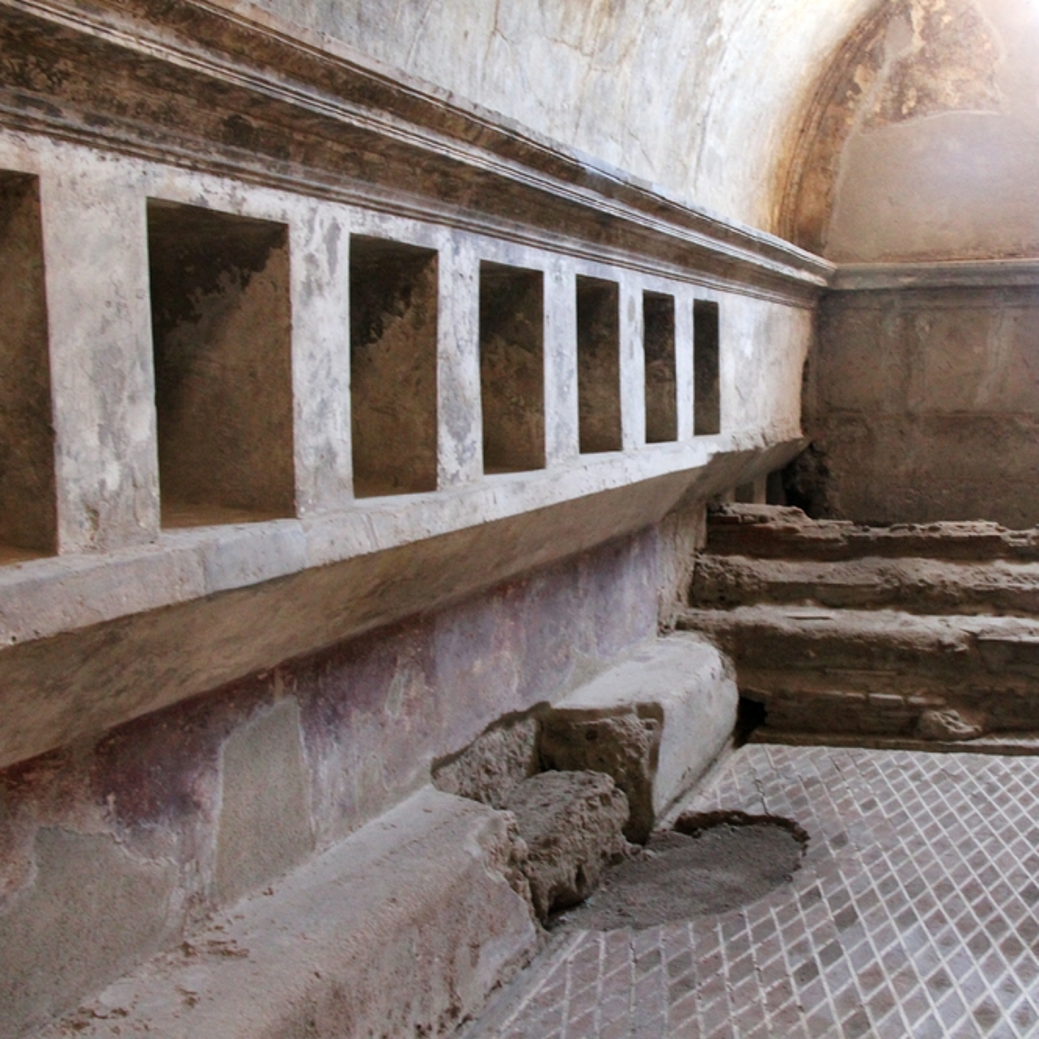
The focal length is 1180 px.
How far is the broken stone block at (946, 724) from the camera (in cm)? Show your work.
Opposite edges: (916, 726), (982, 726)
Real span ≈ 27.0 cm
Span in pixels = 982 - 916 = 66 px
Distance = focal length * real span / span in pixels = 1180 * 27.0 / 66 = 482.7 cm
